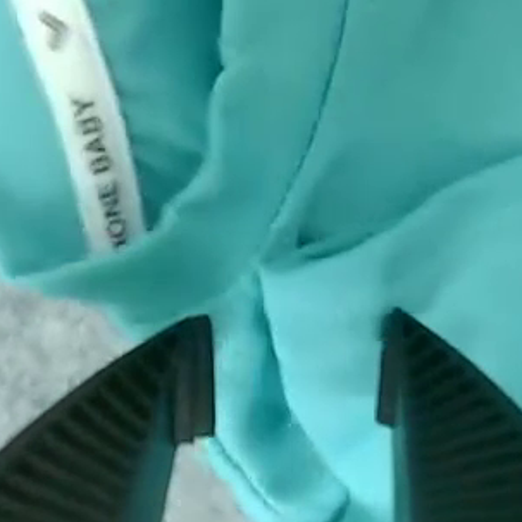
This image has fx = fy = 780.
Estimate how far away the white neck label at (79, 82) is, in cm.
12.6
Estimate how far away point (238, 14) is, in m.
0.113
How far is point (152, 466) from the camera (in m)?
0.103
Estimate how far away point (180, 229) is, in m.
0.120
